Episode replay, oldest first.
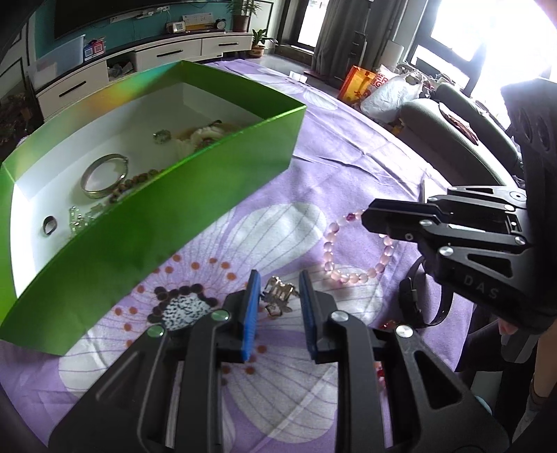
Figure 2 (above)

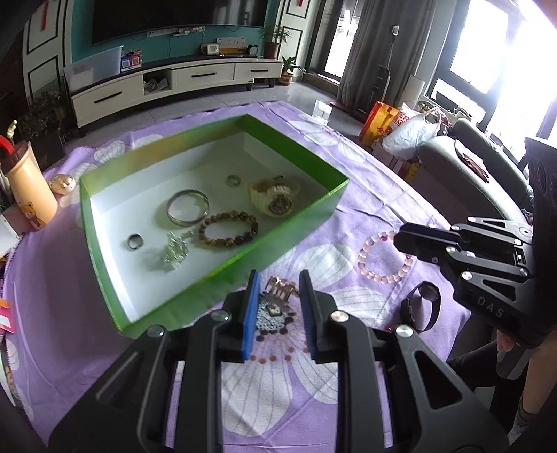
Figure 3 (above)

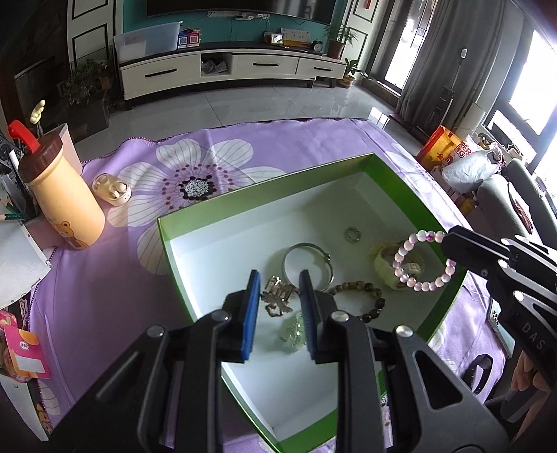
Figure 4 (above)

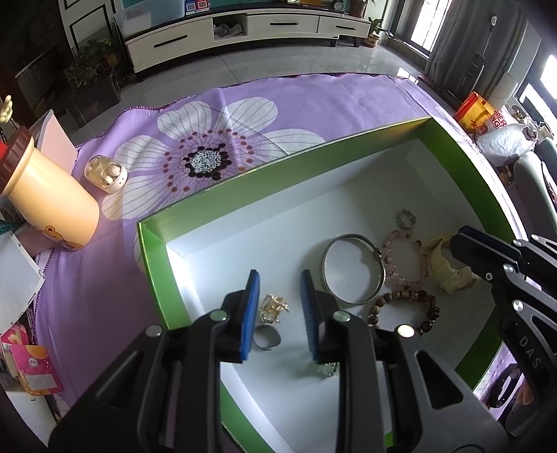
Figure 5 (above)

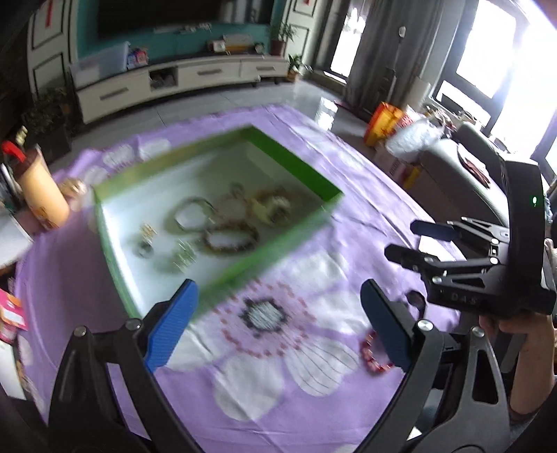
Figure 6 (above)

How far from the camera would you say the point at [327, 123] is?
Approx. 161.9cm

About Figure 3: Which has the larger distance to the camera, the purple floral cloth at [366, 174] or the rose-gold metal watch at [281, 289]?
The purple floral cloth

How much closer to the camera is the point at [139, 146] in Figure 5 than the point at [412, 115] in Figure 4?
151.3cm

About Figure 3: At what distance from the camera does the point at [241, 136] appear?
Approx. 34.5cm

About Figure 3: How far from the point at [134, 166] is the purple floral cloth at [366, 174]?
Approx. 40.5cm

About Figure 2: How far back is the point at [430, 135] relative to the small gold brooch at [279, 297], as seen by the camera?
Approx. 59.2cm

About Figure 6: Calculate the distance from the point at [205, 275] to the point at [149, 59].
Approx. 206.0cm

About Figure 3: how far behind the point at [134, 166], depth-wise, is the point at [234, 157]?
Approx. 11.9cm

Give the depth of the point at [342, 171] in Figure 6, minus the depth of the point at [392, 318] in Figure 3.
21.3cm

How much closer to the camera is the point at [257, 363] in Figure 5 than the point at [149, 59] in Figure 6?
108.0cm

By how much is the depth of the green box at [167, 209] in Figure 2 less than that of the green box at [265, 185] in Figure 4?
9.0cm

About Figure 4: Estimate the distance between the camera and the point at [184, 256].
Approx. 20.9cm

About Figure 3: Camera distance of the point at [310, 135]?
Approx. 46.1cm

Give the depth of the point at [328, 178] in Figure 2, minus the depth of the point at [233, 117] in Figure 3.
-8.5cm

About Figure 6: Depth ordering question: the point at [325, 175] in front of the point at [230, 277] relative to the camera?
No

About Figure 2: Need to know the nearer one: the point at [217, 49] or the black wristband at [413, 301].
The black wristband at [413, 301]

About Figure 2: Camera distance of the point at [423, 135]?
Approx. 73.0cm

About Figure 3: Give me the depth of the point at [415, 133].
Approx. 96.5cm

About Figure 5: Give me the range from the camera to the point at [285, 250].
Approx. 17.2cm

